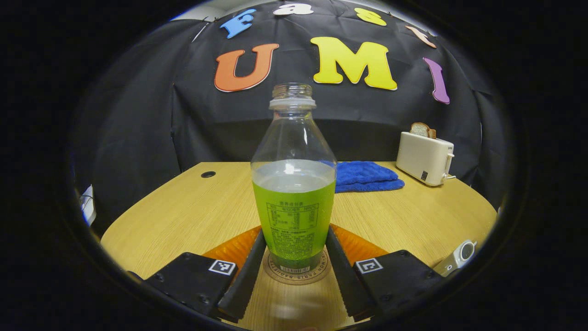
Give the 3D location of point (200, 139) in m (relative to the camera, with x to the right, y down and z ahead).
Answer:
(-0.421, -0.151, 0.549)

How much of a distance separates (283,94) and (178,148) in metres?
0.758

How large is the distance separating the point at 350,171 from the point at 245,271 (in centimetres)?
37.6

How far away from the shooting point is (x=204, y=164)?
0.549m

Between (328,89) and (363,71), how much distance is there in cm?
18.0

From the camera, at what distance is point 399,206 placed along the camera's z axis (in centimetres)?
24.7

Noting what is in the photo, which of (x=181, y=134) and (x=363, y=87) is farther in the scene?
(x=181, y=134)

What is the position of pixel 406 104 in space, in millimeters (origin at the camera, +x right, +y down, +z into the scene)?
(457, -299, 405)

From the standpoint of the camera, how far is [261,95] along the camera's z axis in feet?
1.534

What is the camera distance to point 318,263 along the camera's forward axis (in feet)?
0.424

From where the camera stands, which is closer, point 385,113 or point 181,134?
point 385,113

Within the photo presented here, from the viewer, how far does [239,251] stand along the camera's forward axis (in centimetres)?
8.9

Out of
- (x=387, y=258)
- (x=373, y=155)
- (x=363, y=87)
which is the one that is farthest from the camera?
(x=373, y=155)

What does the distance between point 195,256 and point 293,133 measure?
112 millimetres

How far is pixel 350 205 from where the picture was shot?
0.272 metres

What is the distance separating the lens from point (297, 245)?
97mm

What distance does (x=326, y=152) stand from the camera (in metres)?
0.090
